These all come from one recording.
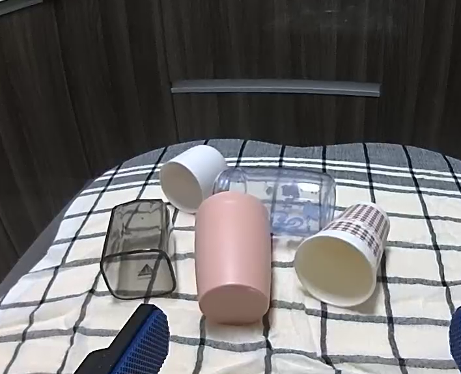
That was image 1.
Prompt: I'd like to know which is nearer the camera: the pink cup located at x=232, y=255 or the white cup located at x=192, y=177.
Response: the pink cup

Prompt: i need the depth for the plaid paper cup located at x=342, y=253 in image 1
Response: 31.4 cm

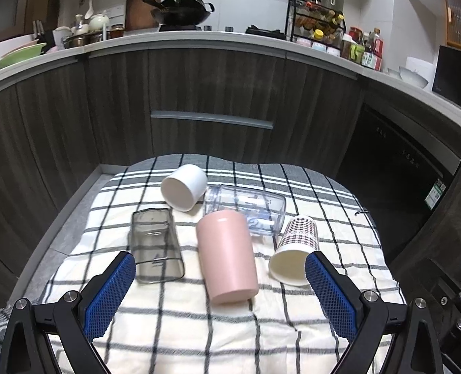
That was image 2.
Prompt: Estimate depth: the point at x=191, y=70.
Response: 79.0 cm

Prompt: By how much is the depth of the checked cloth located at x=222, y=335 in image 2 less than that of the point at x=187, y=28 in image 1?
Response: 84.6 cm

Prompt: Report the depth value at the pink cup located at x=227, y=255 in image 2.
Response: 23.2 cm

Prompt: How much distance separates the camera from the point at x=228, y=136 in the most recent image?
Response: 98.3 cm

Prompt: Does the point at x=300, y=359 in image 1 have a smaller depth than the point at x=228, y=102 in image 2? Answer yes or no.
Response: yes

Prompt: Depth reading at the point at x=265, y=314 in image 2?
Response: 22.8 cm

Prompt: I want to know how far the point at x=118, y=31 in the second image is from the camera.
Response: 93.8 cm

